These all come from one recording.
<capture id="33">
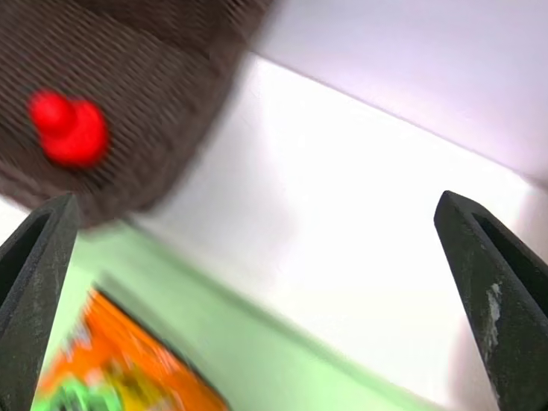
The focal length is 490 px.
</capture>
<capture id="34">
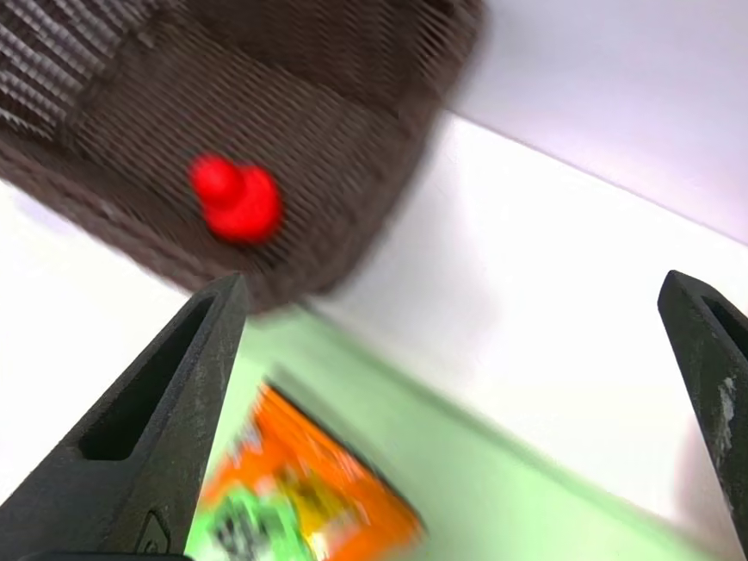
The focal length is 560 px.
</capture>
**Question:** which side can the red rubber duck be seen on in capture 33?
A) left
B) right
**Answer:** A

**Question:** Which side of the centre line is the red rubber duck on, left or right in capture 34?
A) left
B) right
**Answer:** A

